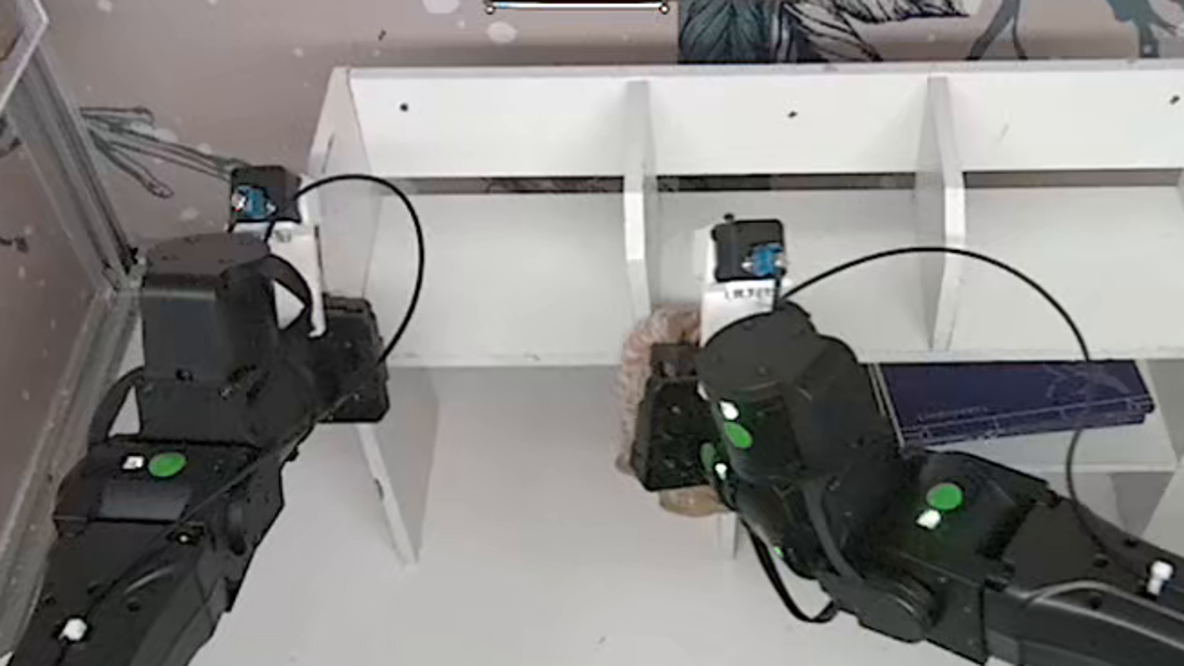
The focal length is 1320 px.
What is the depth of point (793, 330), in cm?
59.0
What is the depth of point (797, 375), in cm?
56.3
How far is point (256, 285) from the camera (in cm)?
62.4
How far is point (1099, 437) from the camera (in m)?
0.926
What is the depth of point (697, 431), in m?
0.683
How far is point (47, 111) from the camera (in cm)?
112.7
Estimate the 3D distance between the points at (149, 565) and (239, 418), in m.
0.097
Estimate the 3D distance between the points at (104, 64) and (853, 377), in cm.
81.5
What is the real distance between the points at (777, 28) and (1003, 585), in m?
0.718
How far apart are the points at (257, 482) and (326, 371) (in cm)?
13.2
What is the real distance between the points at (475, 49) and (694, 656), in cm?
54.8
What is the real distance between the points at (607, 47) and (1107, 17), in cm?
43.6
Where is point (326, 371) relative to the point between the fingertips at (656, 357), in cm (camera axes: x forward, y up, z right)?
-6.8, -0.7, -17.9
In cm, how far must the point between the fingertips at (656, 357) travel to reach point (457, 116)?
21.1
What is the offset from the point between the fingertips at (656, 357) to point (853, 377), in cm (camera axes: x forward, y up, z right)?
-21.1, -0.7, 9.0
